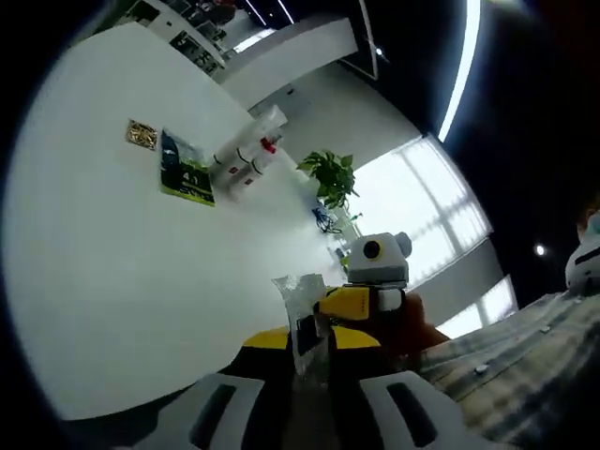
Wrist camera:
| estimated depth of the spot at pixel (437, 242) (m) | 2.22 |
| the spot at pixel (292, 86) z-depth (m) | 2.87 |
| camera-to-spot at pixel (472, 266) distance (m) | 2.00 |
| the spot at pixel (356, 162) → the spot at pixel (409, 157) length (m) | 0.78 |
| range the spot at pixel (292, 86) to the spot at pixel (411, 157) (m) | 2.44 |
